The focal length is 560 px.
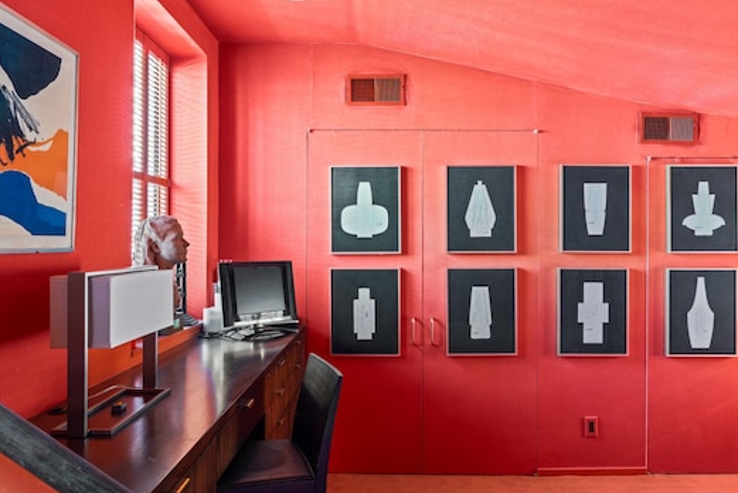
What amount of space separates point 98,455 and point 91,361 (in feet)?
2.43

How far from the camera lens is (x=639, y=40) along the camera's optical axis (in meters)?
2.75

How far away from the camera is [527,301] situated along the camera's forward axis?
3.72 meters

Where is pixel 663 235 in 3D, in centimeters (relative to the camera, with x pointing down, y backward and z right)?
(-7, -370, 199)

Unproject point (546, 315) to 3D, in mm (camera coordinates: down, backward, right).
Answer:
(465, -3717, 1197)

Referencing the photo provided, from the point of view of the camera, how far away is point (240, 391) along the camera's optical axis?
2121 mm

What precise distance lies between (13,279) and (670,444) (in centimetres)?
385

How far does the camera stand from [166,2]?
2912mm

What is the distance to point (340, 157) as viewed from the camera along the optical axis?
3.79m

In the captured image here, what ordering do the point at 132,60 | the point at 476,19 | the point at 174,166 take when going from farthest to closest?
the point at 174,166, the point at 476,19, the point at 132,60

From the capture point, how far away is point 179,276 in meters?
3.41

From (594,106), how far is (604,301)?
4.30ft

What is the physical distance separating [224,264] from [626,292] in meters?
2.61

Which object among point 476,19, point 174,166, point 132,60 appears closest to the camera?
point 132,60

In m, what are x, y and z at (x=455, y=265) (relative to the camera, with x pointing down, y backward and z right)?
(0.13, -3.73, 0.58)

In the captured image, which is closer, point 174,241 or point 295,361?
point 174,241

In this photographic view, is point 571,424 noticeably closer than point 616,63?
No

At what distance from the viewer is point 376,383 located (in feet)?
12.3

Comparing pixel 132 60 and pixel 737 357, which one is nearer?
pixel 132 60

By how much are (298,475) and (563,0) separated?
229 cm

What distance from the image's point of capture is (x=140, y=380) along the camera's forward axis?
90.2 inches

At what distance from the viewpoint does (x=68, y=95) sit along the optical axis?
1970mm

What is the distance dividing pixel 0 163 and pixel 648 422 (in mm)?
3835
